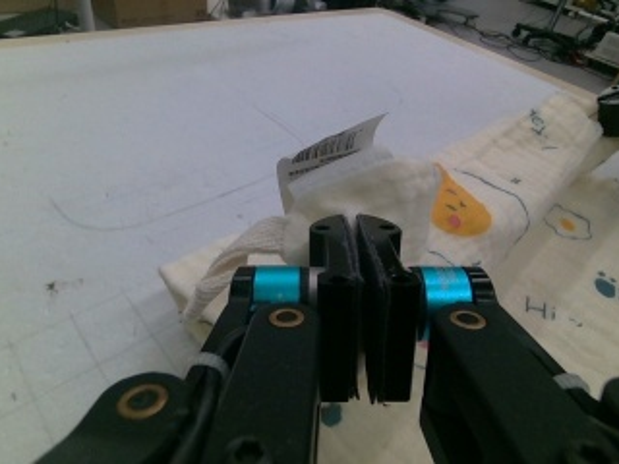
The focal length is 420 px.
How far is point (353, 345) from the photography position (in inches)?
3.09

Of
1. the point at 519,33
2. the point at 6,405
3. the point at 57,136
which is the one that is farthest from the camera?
the point at 519,33

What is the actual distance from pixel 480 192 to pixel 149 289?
143 mm

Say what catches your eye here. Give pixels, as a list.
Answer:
- white barcode label [335,149]

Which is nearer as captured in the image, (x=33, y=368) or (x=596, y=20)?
(x=33, y=368)

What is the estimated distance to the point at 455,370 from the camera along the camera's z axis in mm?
63

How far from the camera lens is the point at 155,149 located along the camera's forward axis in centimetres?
24.1

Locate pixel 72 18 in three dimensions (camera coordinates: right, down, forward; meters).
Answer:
(-1.129, -1.019, 1.986)

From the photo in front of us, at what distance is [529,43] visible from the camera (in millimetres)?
3140

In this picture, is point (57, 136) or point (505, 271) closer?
point (505, 271)

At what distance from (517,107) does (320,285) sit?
1.233 feet

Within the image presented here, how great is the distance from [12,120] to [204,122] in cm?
10.8

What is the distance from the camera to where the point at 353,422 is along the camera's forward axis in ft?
0.461

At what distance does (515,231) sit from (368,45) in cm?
33.7

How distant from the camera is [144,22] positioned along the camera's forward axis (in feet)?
7.051

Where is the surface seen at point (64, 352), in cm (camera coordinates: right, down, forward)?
(-8.4, 4.1, 14.3)

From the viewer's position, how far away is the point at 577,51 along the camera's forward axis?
2.957 metres

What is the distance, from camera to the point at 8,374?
13.5 centimetres
